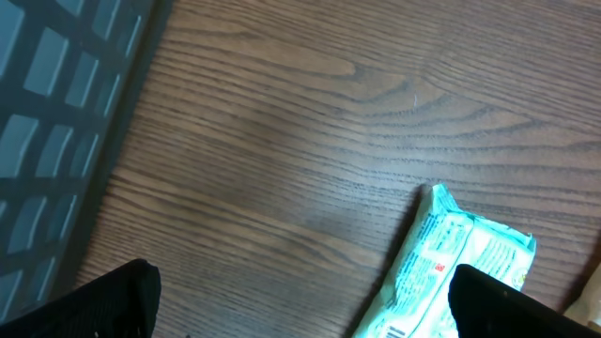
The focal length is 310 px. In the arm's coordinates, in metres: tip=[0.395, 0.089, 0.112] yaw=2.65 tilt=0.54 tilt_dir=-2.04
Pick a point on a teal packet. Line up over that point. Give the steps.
Teal packet: at (454, 238)
Going straight down, the gripper lands at: (302, 231)
Error right in the picture ≈ 0.091 m
Error up in the picture ≈ 0.000 m
Picture right, in the arm's axes = (cos(yaw), sin(yaw)) = (cos(2.65), sin(2.65)) = (-0.882, 0.472)
Picture up, in the arm's axes = (-sin(yaw), cos(yaw)) = (-0.472, -0.882)
Move = error right · picture right + error up · picture up = 0.091 · (-0.882, 0.472) + 0.000 · (-0.472, -0.882) = (-0.080, 0.043) m
Target = tip + move = (0.395, 0.089) + (-0.080, 0.043) = (0.315, 0.132) m
Distance to move = √((-0.080)² + 0.043²) = 0.091 m
Lined up to begin with (within 0.02 m)? 0.091 ≥ 0.02, so no
